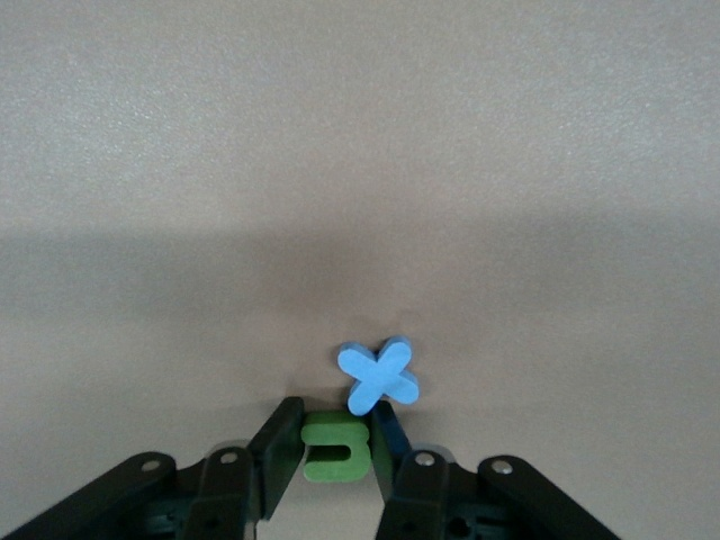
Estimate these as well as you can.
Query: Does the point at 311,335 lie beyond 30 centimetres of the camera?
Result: No
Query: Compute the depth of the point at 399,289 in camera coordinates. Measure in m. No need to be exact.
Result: 0.14 metres
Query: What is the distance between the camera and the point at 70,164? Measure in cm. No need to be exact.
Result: 14 centimetres
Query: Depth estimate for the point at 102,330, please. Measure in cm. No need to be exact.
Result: 15 centimetres
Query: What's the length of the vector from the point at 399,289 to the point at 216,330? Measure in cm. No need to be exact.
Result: 6 centimetres
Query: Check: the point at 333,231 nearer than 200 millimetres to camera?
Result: Yes
